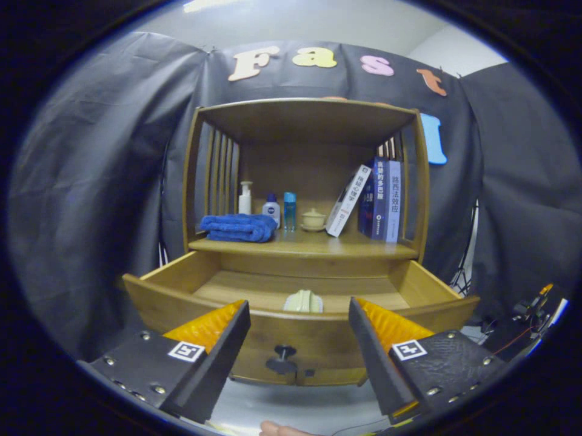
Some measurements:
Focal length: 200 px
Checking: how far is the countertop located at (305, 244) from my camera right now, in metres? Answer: 0.468 metres
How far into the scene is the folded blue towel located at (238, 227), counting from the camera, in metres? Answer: 0.461 metres
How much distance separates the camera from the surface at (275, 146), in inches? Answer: 29.0 inches
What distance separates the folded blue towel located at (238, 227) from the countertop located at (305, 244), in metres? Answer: 0.166 metres
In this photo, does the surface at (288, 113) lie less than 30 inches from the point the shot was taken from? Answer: yep
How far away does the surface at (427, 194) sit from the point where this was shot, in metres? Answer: 0.355 metres
